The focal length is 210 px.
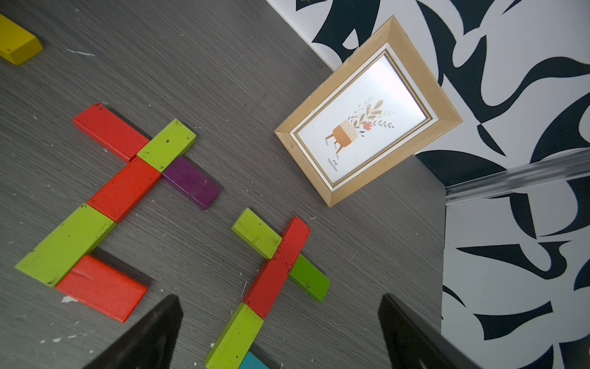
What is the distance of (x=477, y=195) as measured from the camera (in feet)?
1.673

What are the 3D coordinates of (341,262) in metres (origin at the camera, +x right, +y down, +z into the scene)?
(0.089, 0.110, 0.317)

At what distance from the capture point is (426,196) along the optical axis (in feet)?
1.622

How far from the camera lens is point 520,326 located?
34.5 centimetres

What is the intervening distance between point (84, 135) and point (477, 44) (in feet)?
1.948

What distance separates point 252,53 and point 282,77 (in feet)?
0.208

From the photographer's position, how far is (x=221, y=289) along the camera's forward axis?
22.9cm

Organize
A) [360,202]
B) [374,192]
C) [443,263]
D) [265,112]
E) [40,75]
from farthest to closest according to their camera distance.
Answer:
1. [443,263]
2. [374,192]
3. [360,202]
4. [265,112]
5. [40,75]

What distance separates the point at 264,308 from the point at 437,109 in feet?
0.970

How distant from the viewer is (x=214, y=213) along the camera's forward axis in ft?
0.821

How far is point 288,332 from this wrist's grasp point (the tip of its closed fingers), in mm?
193

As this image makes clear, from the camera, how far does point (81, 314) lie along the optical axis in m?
0.178

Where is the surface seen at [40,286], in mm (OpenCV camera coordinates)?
(-204, 78, 172)

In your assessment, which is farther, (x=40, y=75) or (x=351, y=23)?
(x=351, y=23)

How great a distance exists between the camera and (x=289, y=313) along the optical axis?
258 millimetres

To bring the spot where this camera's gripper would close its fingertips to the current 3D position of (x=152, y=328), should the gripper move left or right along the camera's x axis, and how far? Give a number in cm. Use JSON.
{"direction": "left", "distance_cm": 4.8}

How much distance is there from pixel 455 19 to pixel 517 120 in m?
0.228

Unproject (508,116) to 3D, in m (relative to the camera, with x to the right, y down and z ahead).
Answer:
(0.444, -0.128, 0.407)

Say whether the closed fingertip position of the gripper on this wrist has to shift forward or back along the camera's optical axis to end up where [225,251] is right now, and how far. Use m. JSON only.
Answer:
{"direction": "forward", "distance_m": 0.148}

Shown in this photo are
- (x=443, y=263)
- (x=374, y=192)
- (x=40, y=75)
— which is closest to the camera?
(x=40, y=75)

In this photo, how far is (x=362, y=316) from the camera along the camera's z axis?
0.307m

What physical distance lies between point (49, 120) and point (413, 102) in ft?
1.314

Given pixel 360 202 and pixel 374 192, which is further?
pixel 374 192

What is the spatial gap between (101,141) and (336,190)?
0.944 feet

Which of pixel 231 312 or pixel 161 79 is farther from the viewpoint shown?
pixel 161 79

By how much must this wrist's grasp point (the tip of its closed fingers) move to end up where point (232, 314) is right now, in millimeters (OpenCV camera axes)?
(-57, 81, 133)

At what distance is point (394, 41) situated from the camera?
239mm
